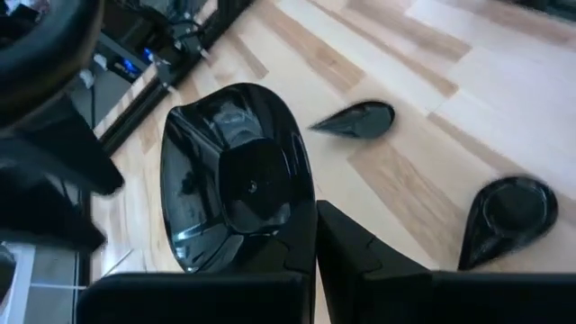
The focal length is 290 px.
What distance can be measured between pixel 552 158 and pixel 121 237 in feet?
2.039

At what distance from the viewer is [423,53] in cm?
33.8

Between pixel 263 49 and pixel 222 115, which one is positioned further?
pixel 263 49

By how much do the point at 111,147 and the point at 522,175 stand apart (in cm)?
77.6

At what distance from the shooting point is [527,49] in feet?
0.905

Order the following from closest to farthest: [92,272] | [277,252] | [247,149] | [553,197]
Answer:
1. [277,252]
2. [247,149]
3. [553,197]
4. [92,272]

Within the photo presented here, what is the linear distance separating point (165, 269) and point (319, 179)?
10.95 inches

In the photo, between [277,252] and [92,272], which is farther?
[92,272]

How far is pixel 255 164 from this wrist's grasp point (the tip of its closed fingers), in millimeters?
56

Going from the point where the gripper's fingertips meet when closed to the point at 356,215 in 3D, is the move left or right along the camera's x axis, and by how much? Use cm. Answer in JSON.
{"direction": "right", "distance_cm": 6.0}

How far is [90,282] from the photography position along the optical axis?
53.6 cm

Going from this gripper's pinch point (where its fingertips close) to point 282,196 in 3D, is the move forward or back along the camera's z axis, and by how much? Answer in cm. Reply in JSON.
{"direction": "forward", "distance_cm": 3.4}

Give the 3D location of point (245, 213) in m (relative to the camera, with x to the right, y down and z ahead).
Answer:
(-0.023, 0.025, 0.150)

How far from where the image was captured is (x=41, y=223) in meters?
0.157

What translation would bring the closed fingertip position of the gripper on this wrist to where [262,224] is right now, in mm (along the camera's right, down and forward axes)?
(-24, 10, 34)

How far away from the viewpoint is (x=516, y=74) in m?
0.273

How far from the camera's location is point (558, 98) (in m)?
0.248

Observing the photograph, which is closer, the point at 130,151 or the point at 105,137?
the point at 130,151

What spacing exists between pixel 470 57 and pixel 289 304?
0.354m

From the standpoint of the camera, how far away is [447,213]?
26.0 centimetres

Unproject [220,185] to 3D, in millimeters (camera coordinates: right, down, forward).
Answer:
(-38, 11, 159)

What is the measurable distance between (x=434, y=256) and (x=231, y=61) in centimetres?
48.4

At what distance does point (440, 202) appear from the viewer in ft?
0.875

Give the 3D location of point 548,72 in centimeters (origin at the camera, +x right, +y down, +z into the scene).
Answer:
(23.2, -8.3, 25.9)

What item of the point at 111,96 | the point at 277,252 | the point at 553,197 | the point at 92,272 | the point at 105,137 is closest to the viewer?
the point at 277,252

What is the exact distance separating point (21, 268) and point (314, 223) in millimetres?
436

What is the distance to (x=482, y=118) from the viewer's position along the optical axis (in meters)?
0.274
